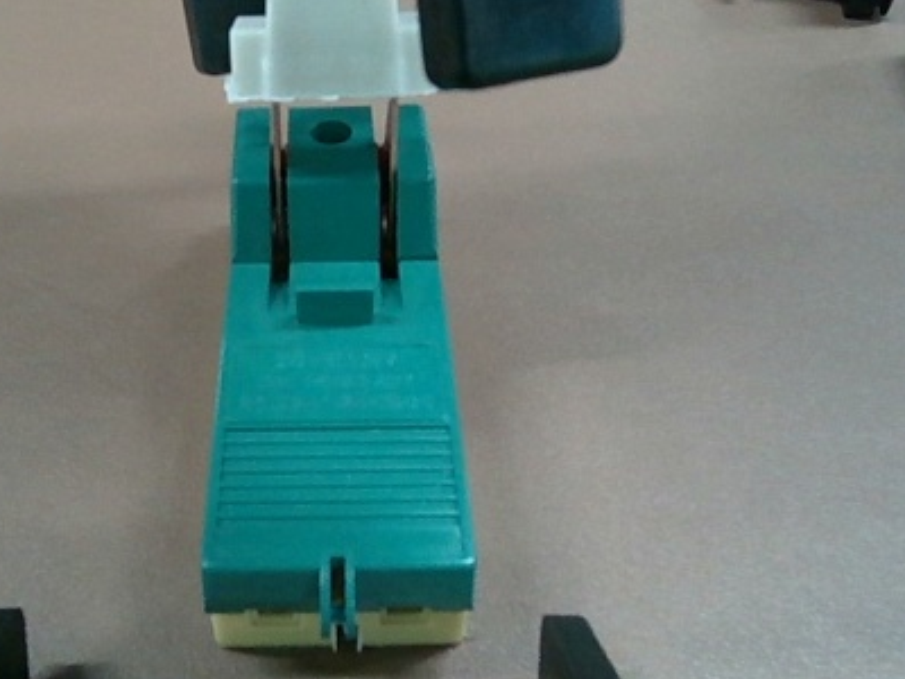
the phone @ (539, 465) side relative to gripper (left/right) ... Not visible.
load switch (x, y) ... (335, 437)
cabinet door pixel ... No cabinet door in this image.
